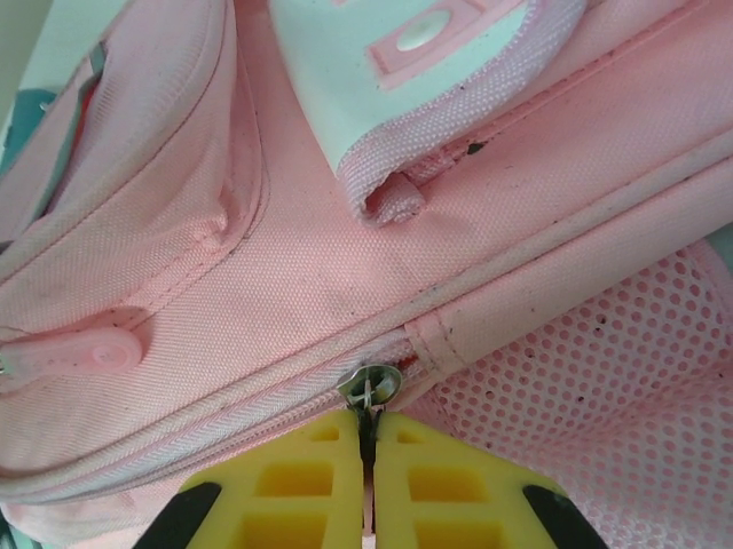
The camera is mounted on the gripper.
Does point (158,351) lie farther from the camera than point (545,33)?

Yes

Which is further into the scene, point (527,340) or point (259,469)?

Point (527,340)

In terms of depth, which comes first from the camera: point (517,411) or point (523,33)?

Point (523,33)

Give me the depth of point (443,198).

9.6 centimeters

